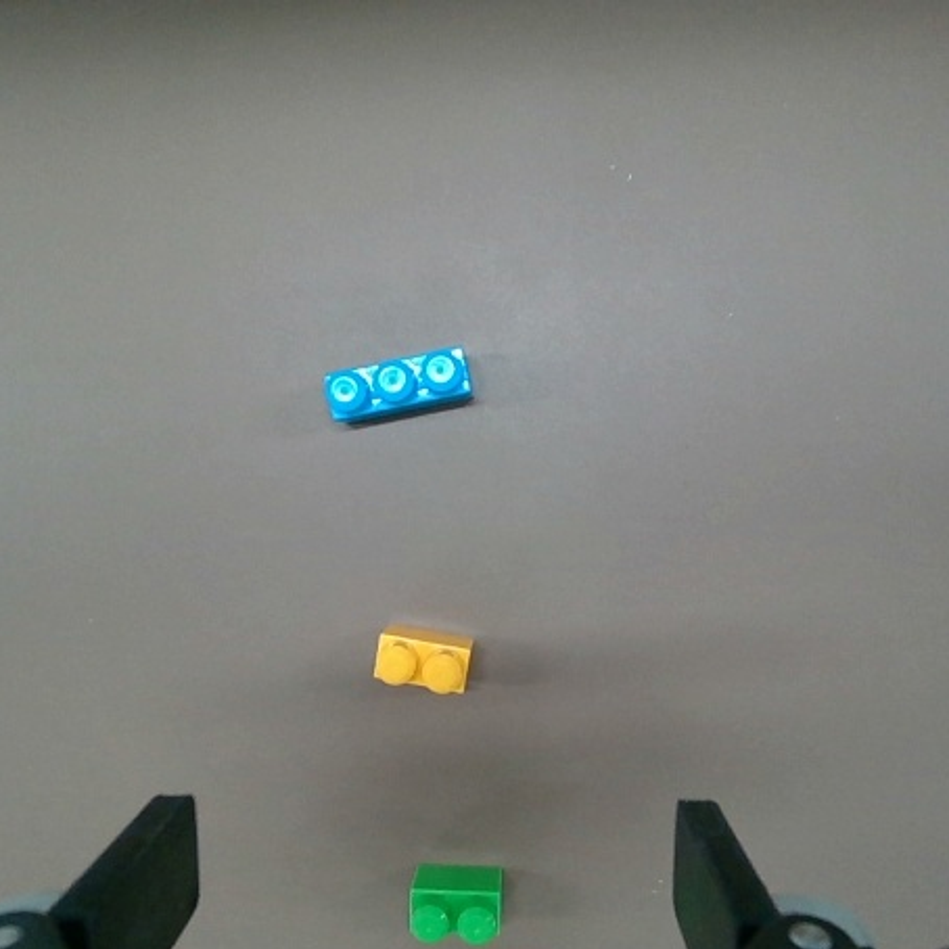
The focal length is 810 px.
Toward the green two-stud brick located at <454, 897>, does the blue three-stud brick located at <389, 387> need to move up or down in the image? down
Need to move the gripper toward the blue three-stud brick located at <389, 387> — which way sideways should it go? left
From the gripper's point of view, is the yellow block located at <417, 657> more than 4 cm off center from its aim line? yes
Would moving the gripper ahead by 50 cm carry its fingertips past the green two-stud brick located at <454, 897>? yes
